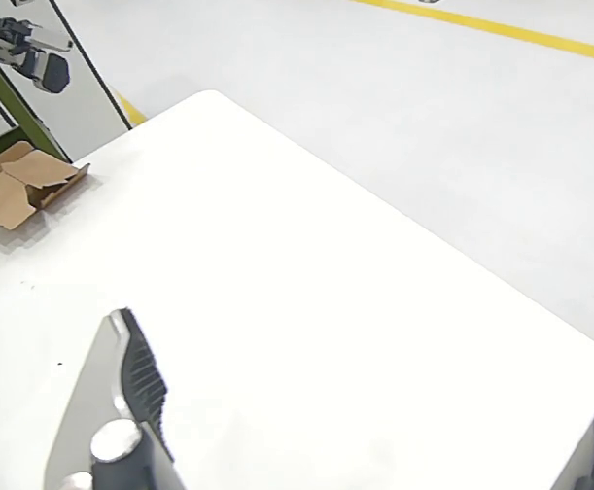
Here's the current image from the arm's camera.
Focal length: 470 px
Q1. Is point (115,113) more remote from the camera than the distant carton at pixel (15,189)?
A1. yep

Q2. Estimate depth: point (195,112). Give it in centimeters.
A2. about 72.3 cm

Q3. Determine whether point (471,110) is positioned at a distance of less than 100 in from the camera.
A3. yep

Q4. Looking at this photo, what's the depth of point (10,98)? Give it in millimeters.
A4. about 974 mm

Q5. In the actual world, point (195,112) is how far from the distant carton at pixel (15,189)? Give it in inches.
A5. about 10.0 in

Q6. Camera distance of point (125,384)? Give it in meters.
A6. about 0.102 m

